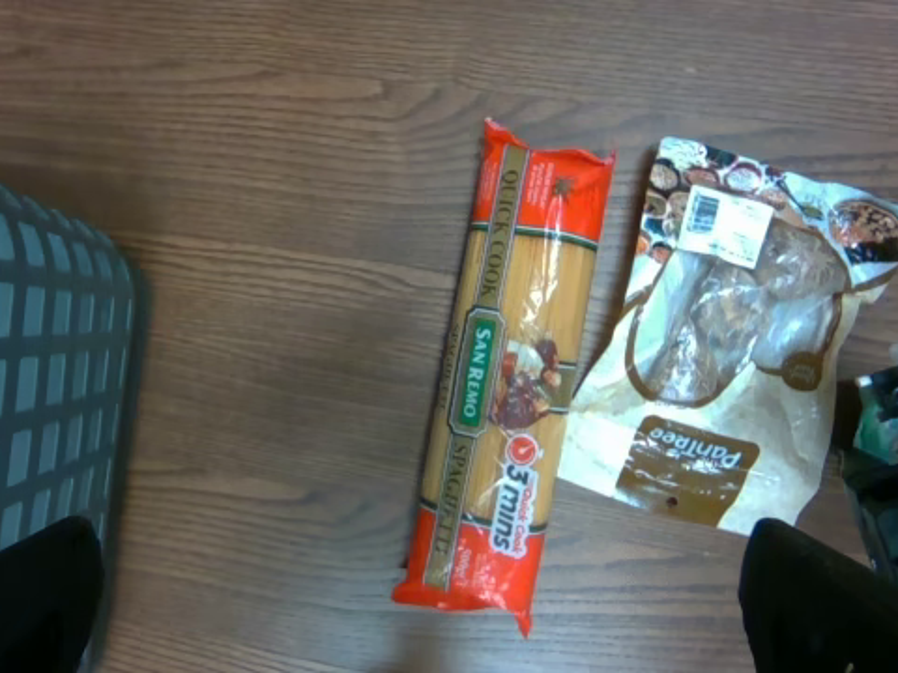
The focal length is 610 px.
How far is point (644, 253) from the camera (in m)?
0.370
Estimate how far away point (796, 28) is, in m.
0.385
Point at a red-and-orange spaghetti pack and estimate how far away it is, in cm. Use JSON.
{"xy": [507, 380], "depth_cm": 36.9}
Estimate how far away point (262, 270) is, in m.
0.422
